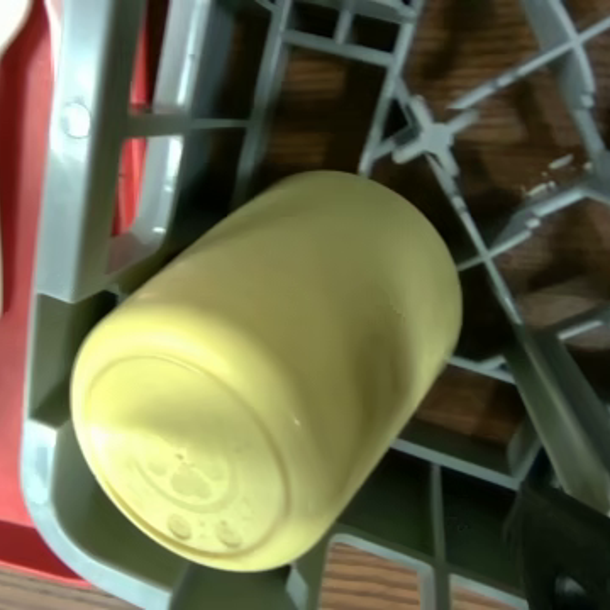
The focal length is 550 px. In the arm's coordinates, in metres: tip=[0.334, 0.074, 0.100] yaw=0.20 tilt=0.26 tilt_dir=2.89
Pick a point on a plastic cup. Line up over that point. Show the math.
Plastic cup: pixel (263, 366)
Spot straight below the gripper: (251, 495)
Gap right in the picture ≈ 0.001 m
Gap up in the picture ≈ 0.023 m
Picture right, in the arm's axes = (cos(yaw), sin(yaw)) = (cos(0.20), sin(0.20)) = (0.980, 0.199)
Picture up, in the arm's axes = (-sin(yaw), cos(yaw)) = (-0.199, 0.980)
Move = gap right · picture right + gap up · picture up = 0.001 · (0.980, 0.199) + 0.023 · (-0.199, 0.980) = (-0.004, 0.023) m
New position = tip + move = (0.334, 0.074) + (-0.004, 0.023) = (0.330, 0.097) m
Length of the move = √((-0.004)² + 0.023²) = 0.023 m
Already lined up (within 0.02 m)? 0.023 ≥ 0.02, so no
